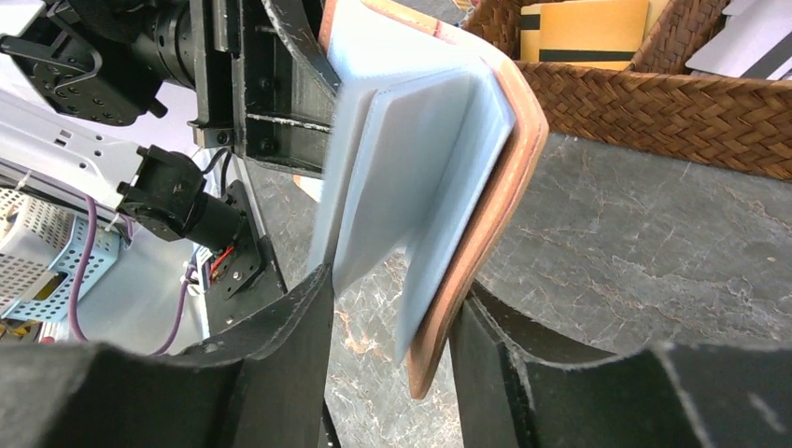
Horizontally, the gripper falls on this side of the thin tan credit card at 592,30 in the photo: left
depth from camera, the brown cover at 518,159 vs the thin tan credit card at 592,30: closer
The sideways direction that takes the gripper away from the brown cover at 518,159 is left.
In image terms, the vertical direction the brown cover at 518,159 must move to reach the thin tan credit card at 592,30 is up.
